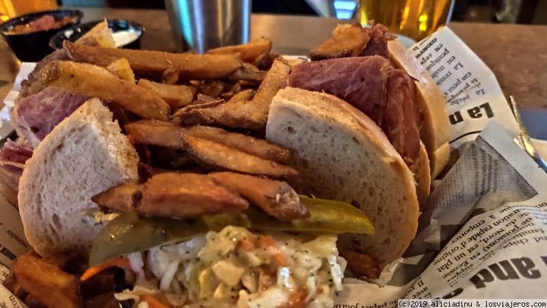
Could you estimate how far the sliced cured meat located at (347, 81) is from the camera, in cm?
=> Around 27.9 cm.
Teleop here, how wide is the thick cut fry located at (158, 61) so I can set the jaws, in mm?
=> 13 mm, roughly.
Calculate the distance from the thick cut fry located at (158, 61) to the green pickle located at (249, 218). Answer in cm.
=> Around 10.6 cm, point to point.
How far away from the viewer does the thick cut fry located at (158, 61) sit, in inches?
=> The depth is 12.2 in.
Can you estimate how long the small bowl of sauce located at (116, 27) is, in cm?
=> It comes to about 7.2 cm.
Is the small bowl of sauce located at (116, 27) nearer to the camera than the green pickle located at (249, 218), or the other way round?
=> The green pickle is closest.
